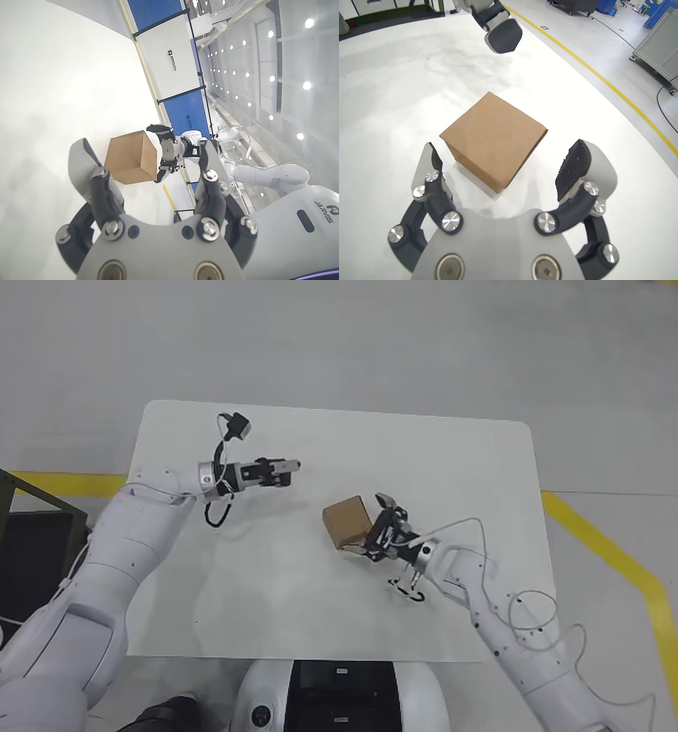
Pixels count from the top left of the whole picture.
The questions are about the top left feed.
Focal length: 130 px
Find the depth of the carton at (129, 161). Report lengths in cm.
23.7 centimetres.

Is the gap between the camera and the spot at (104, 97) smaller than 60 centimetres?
Yep.

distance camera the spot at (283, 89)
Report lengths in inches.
161.4 inches.

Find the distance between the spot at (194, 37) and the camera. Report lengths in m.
2.369 metres.

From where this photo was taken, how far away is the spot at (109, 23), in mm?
1666 millimetres.

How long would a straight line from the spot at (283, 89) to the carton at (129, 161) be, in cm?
604.7 centimetres.

